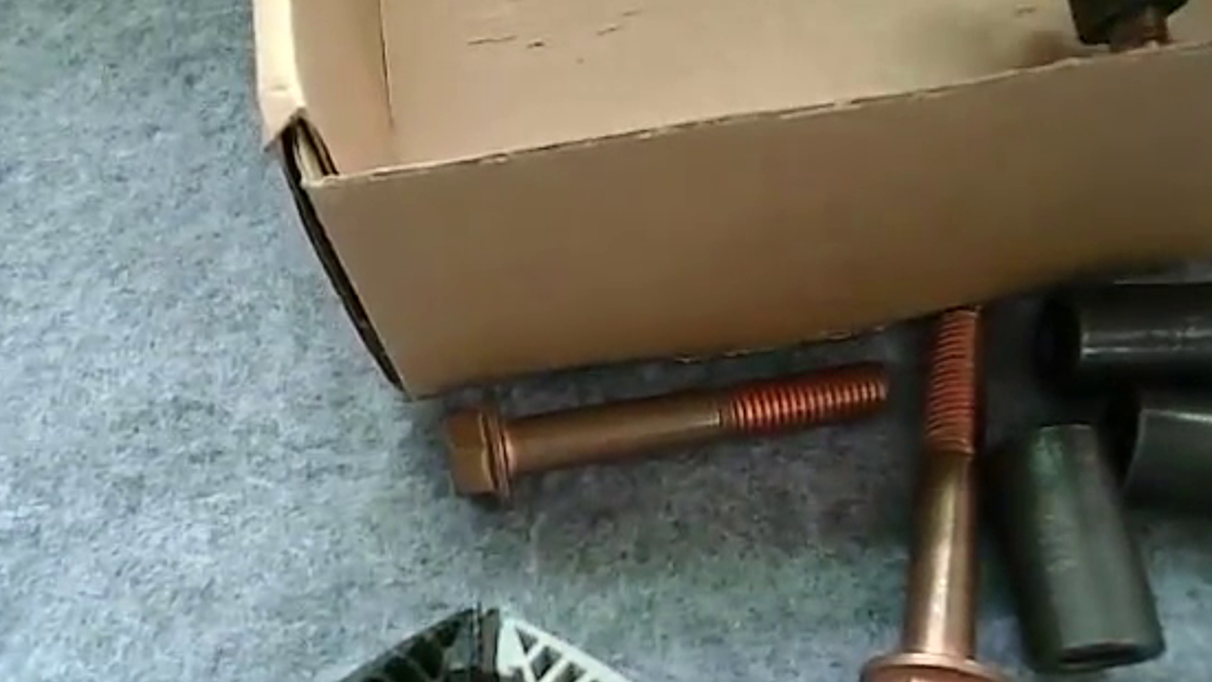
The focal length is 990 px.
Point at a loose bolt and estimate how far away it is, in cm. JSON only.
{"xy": [667, 427], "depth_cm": 15.5}
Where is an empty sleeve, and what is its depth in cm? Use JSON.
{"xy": [1076, 544], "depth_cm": 13.2}
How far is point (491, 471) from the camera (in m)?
0.153
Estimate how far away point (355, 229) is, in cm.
11.9
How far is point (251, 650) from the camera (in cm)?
15.4
